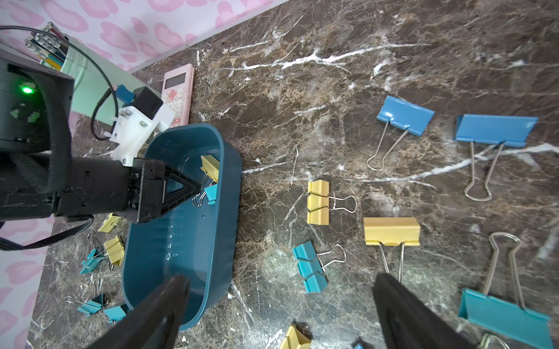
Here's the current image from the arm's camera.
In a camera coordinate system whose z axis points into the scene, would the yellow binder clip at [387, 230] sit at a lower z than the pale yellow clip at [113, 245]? yes
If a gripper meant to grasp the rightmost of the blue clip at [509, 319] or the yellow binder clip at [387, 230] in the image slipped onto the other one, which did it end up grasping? the yellow binder clip
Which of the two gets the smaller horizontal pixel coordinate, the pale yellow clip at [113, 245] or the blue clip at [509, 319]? the pale yellow clip
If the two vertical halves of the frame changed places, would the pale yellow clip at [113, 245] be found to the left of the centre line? no
